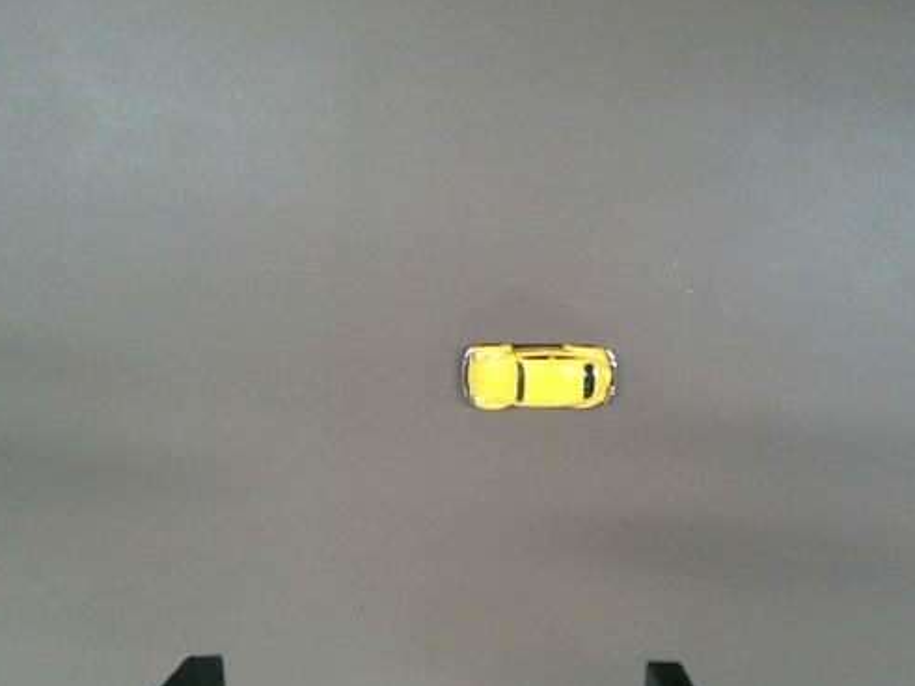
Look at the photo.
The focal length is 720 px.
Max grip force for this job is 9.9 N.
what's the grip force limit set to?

9.9 N

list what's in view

A small yellow toy car, a plain grey surface, and two dark gripper tips at the bottom edge.

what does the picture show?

A top-down view of a small yellow toy car on a plain grey surface, with dark gripper tips just visible at the bottom edge.

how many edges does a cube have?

A cube has 12 edges.

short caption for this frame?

Yellow toy car on a grey surface

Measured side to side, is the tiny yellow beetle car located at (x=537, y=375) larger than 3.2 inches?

no

